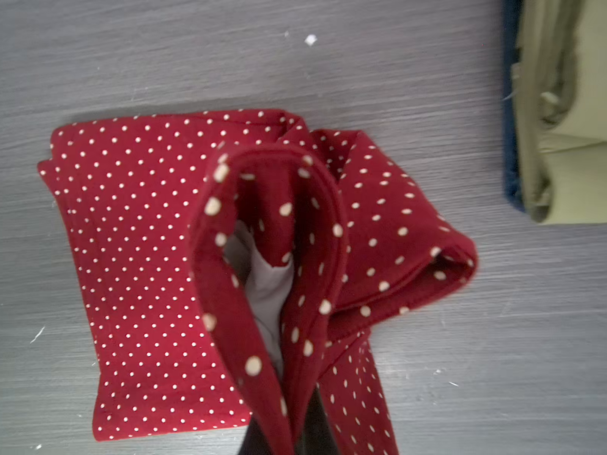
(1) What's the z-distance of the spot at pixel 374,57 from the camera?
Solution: Roughly 8.0 inches
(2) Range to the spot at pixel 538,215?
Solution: Roughly 6.9 inches
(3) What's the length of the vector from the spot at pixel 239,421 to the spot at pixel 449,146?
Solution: Roughly 10.9 inches
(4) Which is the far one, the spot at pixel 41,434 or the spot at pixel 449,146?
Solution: The spot at pixel 41,434
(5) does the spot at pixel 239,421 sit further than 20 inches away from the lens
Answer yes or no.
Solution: No
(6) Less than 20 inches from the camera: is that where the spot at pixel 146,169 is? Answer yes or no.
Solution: Yes
